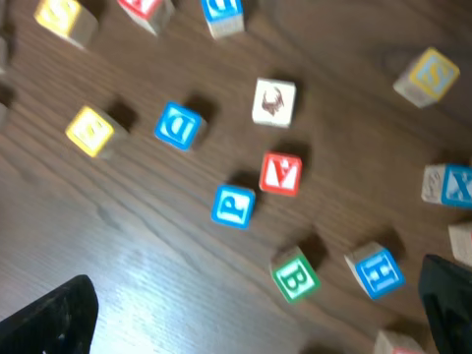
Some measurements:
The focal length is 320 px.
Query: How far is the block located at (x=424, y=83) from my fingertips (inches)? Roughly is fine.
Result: 9 inches.
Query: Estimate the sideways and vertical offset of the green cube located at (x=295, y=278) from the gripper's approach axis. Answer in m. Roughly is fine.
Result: Right 0.04 meters and down 0.11 meters.
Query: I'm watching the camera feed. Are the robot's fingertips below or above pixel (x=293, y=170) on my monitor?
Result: Below.
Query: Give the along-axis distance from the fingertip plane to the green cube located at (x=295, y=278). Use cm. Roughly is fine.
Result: 12 centimeters.
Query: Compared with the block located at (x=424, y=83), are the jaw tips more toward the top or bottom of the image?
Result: Bottom.
